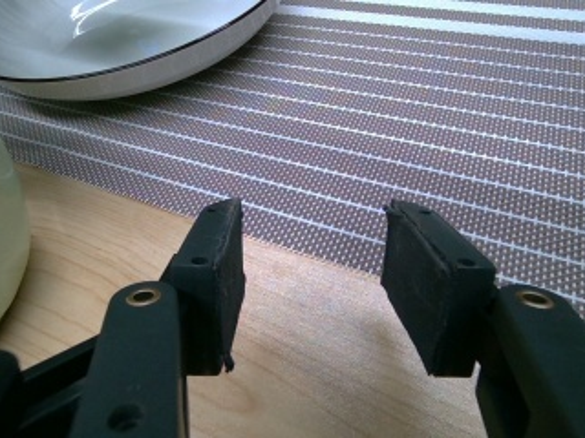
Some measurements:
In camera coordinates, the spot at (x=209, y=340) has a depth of 75 mm.
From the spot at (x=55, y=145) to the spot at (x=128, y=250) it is 81 mm.
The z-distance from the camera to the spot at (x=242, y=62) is 210 mm.
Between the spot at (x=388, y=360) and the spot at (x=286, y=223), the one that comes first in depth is the spot at (x=388, y=360).
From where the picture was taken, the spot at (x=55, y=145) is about 185 mm away.
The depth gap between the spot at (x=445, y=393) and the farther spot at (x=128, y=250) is 38 mm.
